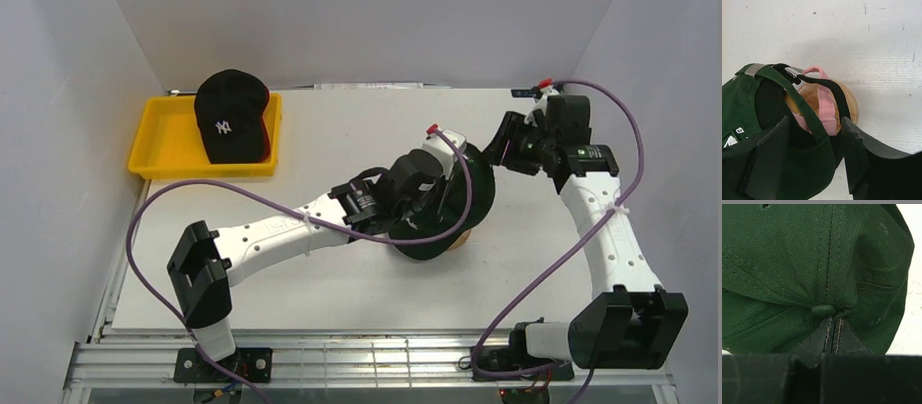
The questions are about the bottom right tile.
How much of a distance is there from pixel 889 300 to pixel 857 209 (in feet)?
0.235

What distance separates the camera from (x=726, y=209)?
0.469 ft

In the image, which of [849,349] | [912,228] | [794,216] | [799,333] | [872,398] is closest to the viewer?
[872,398]

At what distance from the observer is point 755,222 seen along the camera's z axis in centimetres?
13.7

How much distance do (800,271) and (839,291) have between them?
0.089 ft

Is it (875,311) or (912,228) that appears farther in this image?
(912,228)

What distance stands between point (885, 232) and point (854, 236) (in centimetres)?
3.2

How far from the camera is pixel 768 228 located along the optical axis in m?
0.136

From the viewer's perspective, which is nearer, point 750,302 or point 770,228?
point 770,228

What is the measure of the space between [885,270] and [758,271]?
8.8 centimetres

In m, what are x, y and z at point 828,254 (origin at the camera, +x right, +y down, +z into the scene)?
(0.004, -0.030, 0.130)

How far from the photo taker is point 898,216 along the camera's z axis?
172mm

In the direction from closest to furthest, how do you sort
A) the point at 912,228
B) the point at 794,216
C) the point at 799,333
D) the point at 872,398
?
the point at 872,398 → the point at 794,216 → the point at 799,333 → the point at 912,228

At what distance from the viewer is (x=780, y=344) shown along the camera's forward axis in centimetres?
15.9

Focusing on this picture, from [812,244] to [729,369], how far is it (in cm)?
10.7

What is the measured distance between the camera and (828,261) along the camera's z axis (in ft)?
0.428

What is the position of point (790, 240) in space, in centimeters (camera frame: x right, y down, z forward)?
(-1.9, -3.9, 13.4)

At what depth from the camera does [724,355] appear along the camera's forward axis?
0.122 feet

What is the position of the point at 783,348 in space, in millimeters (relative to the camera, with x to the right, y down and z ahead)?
(-27, 32, 161)

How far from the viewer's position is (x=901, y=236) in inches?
6.60

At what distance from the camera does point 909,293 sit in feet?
1.252

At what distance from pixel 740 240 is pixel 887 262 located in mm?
99

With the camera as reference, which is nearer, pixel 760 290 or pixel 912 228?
pixel 760 290
